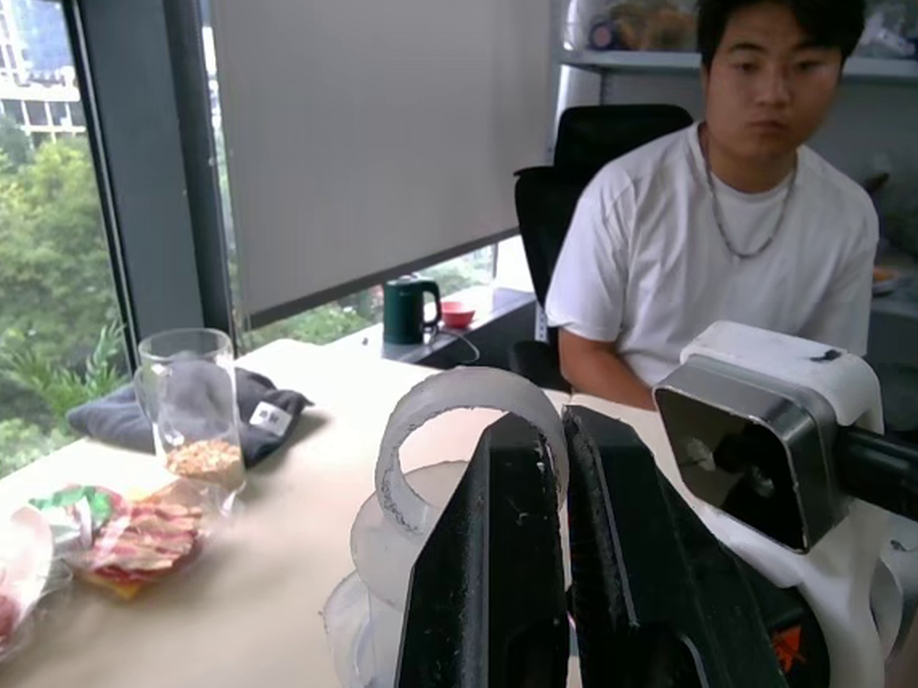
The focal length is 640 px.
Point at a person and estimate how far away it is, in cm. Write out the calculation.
Pixel: (729, 237)
Edge pixels: (577, 202), (870, 202)
Size in the image = 870 - 577 = 293 px
True size ~ 43.2 cm
Depth = focal length * true size / size in the image = 640 * 43.2 / 293 = 94.4 cm
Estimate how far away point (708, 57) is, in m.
0.848
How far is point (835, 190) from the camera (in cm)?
92.3
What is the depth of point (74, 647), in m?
0.349
